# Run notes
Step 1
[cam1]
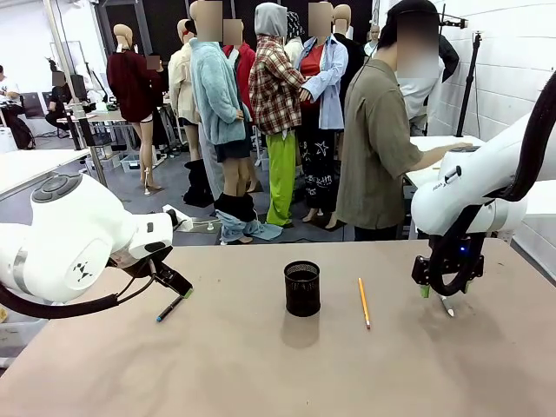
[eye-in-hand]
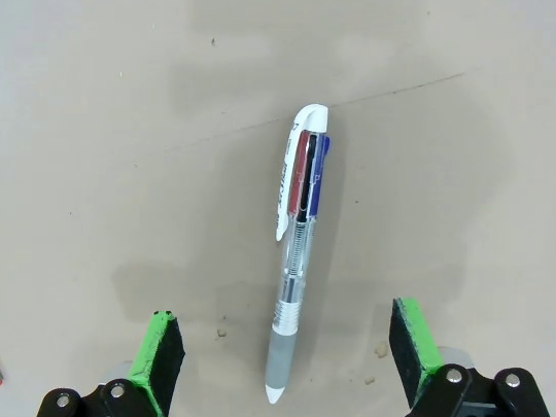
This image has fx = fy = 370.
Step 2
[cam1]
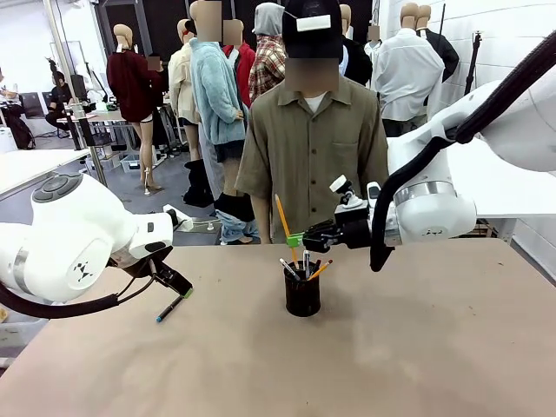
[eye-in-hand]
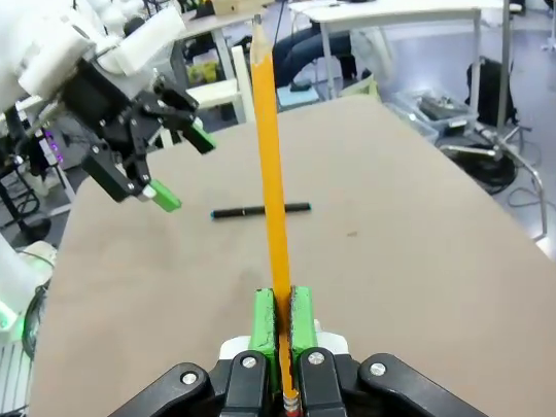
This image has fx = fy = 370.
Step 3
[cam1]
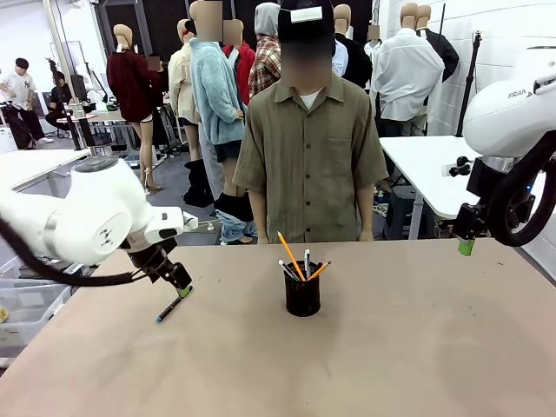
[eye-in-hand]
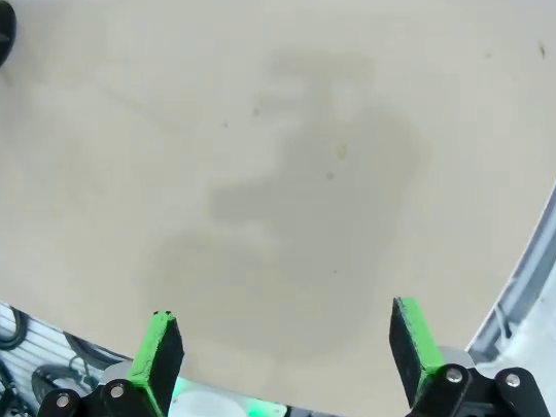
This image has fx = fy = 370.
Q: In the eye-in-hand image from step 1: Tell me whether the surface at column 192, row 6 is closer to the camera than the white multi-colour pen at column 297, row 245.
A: Yes.
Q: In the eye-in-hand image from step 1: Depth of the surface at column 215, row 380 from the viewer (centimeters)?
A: Looks like 17.6 cm.
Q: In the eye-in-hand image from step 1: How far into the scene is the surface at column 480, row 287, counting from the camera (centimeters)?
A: It's about 15.6 cm away.
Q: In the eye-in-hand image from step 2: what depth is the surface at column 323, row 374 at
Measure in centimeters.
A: Depth: 9.0 cm.
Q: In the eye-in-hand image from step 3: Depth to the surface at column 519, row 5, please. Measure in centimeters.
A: The depth is 26.2 cm.
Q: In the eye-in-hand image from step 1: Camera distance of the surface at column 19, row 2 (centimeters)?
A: Close to 10.5 cm.
